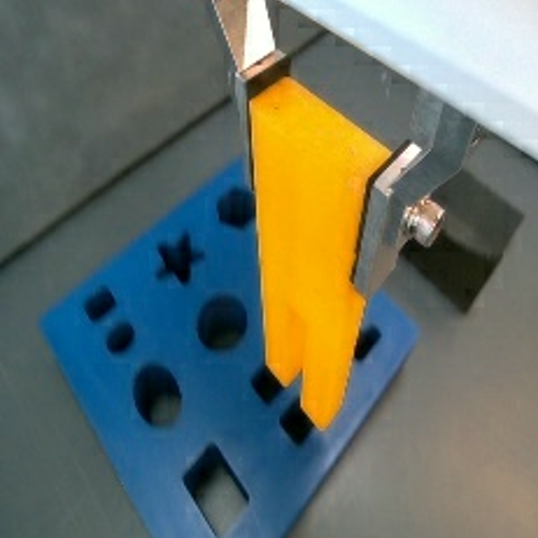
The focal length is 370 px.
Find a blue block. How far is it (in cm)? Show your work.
Pixel: (171, 327)
Opposite edges: (107, 265), (323, 481)
Span in pixels = sqrt((323 - 107)^2 + (481 - 265)^2) = 305 px
Physical span: about 22.5 cm
Distance = focal length * physical span / span in pixels = 370 * 22.5 / 305 = 27.3 cm
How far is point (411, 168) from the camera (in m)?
0.102
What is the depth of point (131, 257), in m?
0.323
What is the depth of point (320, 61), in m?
0.550
